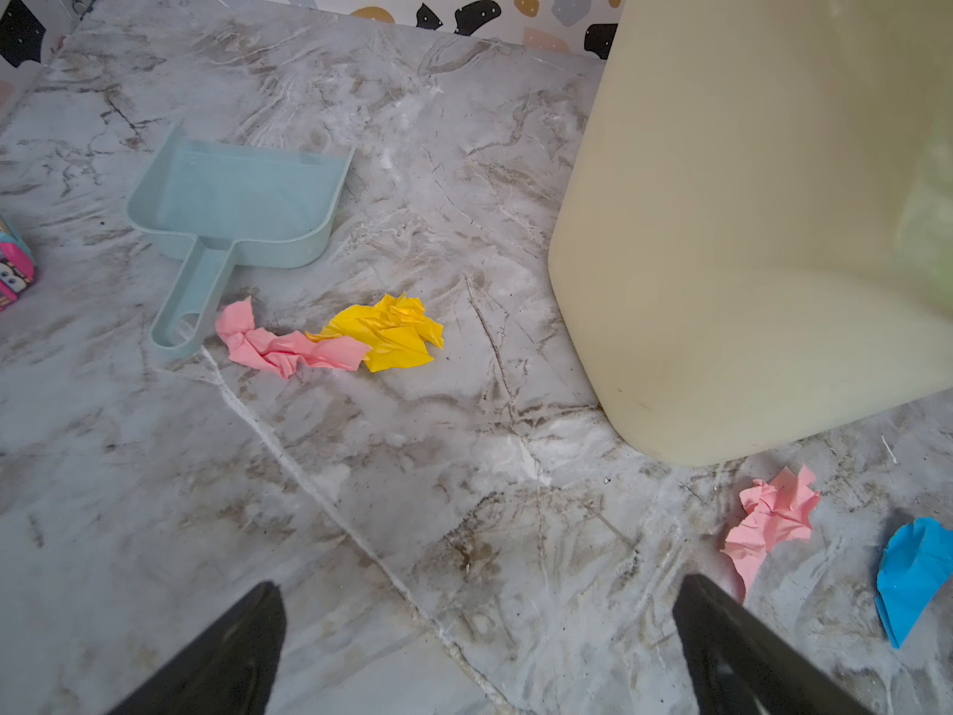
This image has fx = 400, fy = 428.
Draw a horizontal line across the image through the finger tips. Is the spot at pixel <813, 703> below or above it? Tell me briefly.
The spot at pixel <813, 703> appears below the finger tips in the image.

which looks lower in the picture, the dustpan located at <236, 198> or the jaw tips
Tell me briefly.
In the picture, the jaw tips appear lower than the dustpan located at <236, 198>.

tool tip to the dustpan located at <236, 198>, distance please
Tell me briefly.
That's about 0.305 m.

